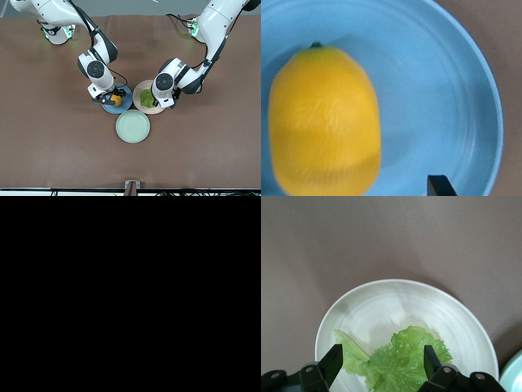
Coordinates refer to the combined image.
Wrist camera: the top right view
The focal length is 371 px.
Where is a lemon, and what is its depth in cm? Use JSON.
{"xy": [324, 123], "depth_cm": 17.6}
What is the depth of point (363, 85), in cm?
18.8
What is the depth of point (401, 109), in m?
0.22
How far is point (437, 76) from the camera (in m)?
0.21
